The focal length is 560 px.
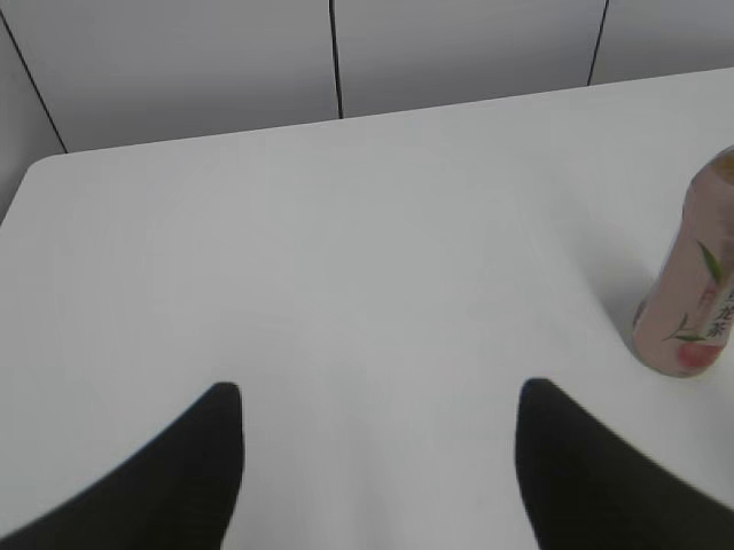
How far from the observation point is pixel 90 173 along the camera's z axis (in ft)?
2.22

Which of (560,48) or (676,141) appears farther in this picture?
(560,48)

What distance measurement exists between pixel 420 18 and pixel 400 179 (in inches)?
9.77

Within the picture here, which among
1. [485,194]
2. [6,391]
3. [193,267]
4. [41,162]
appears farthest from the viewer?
[41,162]

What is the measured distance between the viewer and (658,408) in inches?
16.40

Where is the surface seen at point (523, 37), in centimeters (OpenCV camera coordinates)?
(21.5, -30.0, 77.9)

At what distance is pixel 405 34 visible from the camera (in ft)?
2.47

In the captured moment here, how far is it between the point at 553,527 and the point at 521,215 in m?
0.51

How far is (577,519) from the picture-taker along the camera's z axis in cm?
9.1

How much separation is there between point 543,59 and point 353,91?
0.27 metres

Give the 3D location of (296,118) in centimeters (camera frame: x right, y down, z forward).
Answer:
(-9.9, -19.4, 79.5)

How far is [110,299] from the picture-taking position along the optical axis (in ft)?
1.72

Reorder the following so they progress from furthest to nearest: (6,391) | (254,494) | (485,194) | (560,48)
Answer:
1. (560,48)
2. (485,194)
3. (6,391)
4. (254,494)

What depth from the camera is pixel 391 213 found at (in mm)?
594

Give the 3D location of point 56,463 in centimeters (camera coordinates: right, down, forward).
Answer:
(-22.3, 14.9, 40.9)

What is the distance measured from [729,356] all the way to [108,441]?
1.571 ft

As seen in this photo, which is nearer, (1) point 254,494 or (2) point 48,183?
(1) point 254,494

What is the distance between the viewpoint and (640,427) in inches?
15.98

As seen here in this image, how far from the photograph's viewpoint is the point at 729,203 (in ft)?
1.11

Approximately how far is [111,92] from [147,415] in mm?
480

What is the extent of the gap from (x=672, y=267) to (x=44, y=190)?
0.64 metres

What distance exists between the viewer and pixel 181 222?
0.60 metres

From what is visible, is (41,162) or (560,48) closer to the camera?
(41,162)
